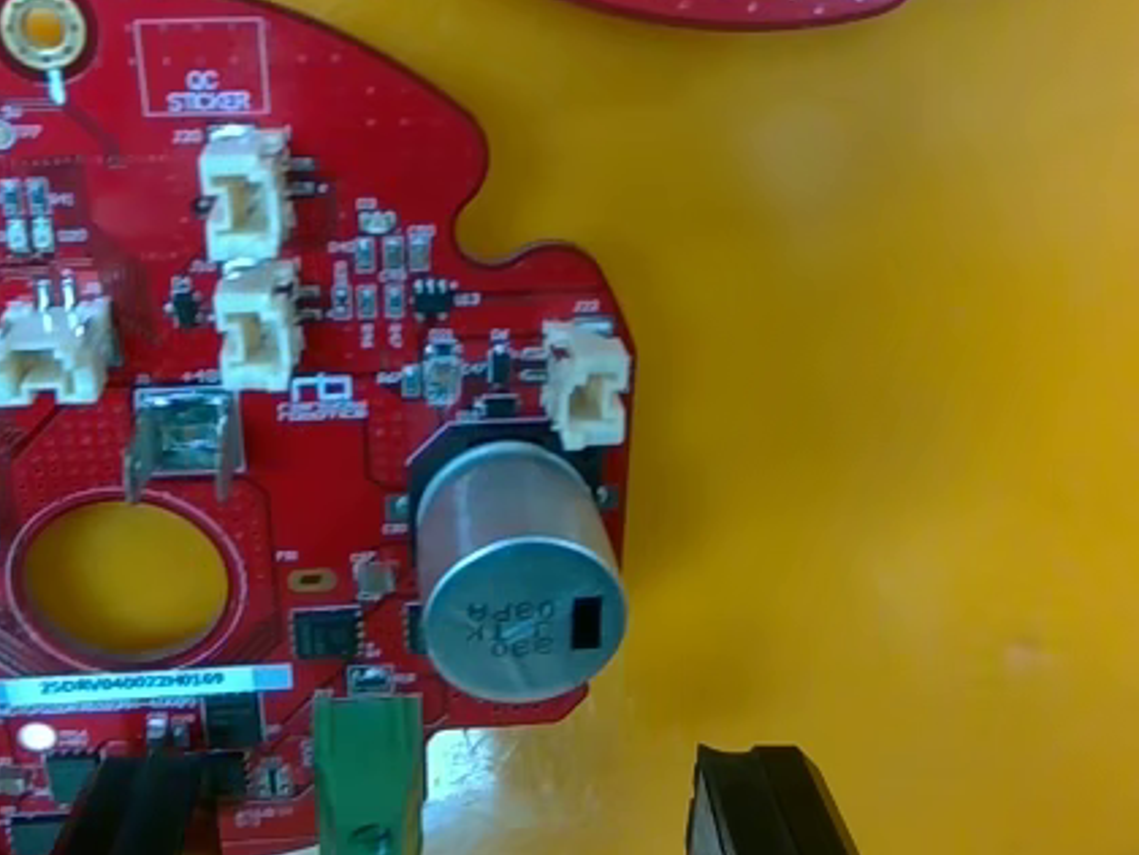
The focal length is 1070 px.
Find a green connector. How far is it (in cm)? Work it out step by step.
Pixel: (370, 810)
Opposite edges: (315, 808), (424, 808)
Apparent size = 424 − 315 = 109 px
Real size ≈ 1.0 cm
Distance from the camera = focal length × real size ÷ apparent size = 1070 × 1.0 ÷ 109 = 9.8 cm
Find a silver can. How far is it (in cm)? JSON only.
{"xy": [516, 579], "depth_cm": 8.0}
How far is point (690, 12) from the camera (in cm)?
8.1
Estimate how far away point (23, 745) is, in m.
0.103
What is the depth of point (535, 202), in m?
0.099
